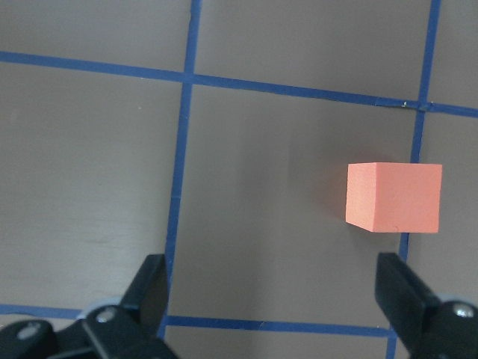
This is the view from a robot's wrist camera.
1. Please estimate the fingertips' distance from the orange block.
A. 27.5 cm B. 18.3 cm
B
